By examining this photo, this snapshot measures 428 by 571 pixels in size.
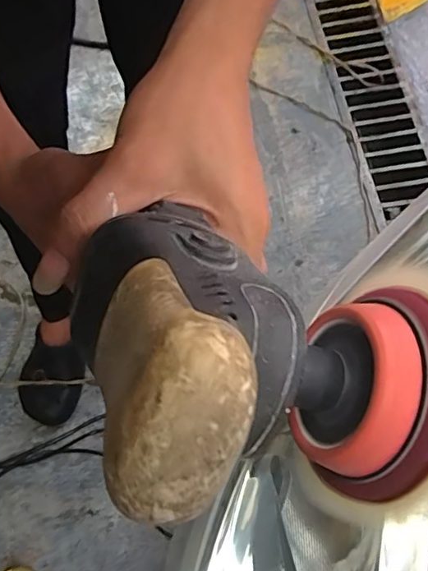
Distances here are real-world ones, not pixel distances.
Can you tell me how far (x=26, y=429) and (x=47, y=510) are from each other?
6.46 inches

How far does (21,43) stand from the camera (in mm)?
591

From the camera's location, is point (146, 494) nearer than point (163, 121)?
Yes

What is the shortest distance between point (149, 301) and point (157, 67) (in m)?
0.14

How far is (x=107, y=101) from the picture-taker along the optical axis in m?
1.34

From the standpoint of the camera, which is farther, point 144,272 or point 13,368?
point 13,368

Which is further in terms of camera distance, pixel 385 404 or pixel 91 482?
pixel 91 482

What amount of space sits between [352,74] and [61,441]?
1.15 meters

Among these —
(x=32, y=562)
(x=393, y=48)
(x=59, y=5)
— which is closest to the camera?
(x=59, y=5)

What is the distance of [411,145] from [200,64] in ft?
3.98

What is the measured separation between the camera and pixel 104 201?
23.2 cm

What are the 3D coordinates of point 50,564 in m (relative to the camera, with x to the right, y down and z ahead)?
(-0.293, 0.499, 0.885)

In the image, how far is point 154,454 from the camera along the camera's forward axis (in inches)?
4.95

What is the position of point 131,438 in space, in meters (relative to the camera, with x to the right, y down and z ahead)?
(-0.021, 0.039, 0.127)

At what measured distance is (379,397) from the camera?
184 mm

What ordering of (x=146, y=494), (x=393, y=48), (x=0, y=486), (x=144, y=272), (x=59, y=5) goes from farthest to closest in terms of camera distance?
(x=393, y=48) → (x=0, y=486) → (x=59, y=5) → (x=144, y=272) → (x=146, y=494)

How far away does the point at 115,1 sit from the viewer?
0.64 m

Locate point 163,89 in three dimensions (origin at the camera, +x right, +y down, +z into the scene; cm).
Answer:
(-2.4, -8.9, 24.8)

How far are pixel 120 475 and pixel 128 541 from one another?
89.0 cm

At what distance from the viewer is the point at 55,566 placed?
2.874ft

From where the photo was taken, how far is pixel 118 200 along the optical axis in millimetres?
234

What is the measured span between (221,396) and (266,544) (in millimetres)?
398

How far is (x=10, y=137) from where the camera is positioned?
1.095 ft
